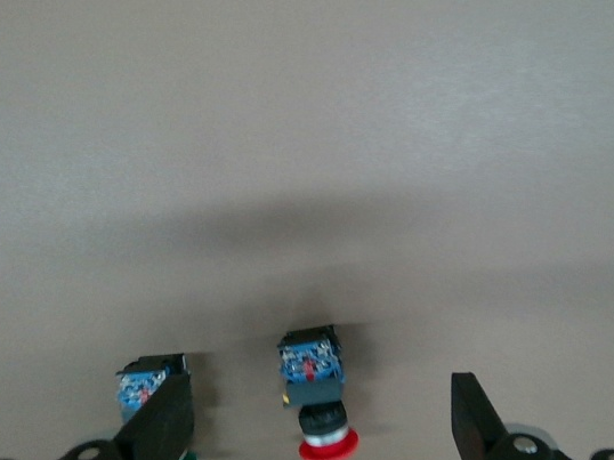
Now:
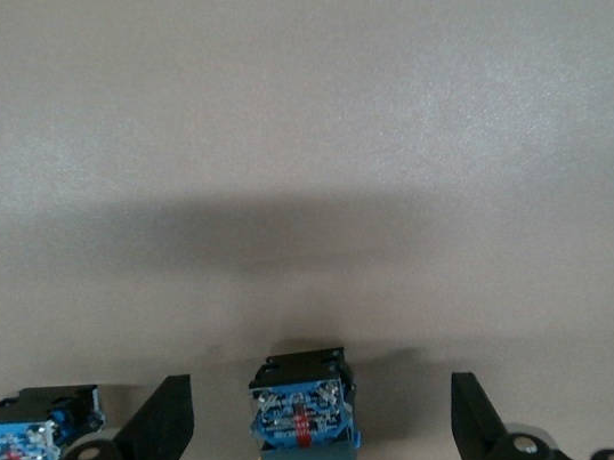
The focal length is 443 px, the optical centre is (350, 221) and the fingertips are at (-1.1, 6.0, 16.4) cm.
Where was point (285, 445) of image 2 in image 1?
[299, 381]
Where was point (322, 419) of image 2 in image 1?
[320, 365]
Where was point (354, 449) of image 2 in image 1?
[340, 382]
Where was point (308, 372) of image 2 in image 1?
[311, 338]
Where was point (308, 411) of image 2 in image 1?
[312, 361]
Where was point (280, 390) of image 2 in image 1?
[295, 349]
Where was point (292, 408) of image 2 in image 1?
[302, 359]
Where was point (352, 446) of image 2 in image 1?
[339, 380]
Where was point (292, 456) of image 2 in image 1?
[304, 387]
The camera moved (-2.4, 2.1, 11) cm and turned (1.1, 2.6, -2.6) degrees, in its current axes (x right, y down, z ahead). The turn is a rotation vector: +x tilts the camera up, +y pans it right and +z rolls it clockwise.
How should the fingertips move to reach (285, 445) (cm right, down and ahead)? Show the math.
Match in image 1: (299, 381)
Lens distortion: small
Without the rotation = (299, 381) rotated by (-1.1, -2.6, 2.6) degrees = (271, 389)
Shift in y = 389 − 445 = -56 px
Pixels from centre = 389 − 221 = 168 px
Depth = (focal length × move down − pixels from centre × move ahead) ÷ shift = (443 × 2.1 − 168 × 11) ÷ (-56) = (930.3 − 1848) ÷ (-56) = -917.7 ÷ (-56) = 16.4 cm
Right of the camera = (x − centre x) × depth ÷ focal length = (285 − 350) × 16.4 ÷ 443 = -2.4 cm
Down from the camera = (y − centre y) × depth ÷ focal length = (445 − 221) × 16.4 ÷ 443 = 8.3 cm
From the fingertips = (right, down, depth) − fingertips = (-2.4, 8.3, 16.4) − (-1.1, 6.0, 16.4) = (-1.3, 2.3, 0.0) cm
Between the fingers? no
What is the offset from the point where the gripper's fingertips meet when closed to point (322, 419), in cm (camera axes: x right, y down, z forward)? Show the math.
Match in image 1: (320, 365)
Lens distortion: small
Without the rotation = (320, 365) rotated by (-1.1, -2.6, 2.6) degrees = (293, 373)
Shift in y = 373 − 419 = -46 px
Pixels from centre = 373 − 221 = 152 px
Depth = (focal length × move down − pixels from centre × move ahead) ÷ shift = (443 × 2.1 − 152 × 11) ÷ (-46) = (930.3 − 1672) ÷ (-46) = -741.7 ÷ (-46) = 16.1 cm
Right of the camera = (x − centre x) × depth ÷ focal length = (322 − 350) × 16.1 ÷ 443 = -1.0 cm
Down from the camera = (y − centre y) × depth ÷ focal length = (419 − 221) × 16.1 ÷ 443 = 7.2 cm
From the fingertips = (right, down, depth) − fingertips = (-1.0, 7.2, 16.1) − (-1.1, 6.0, 16.4) = (0.1, 1.2, -0.3) cm
Between the fingers? maybe
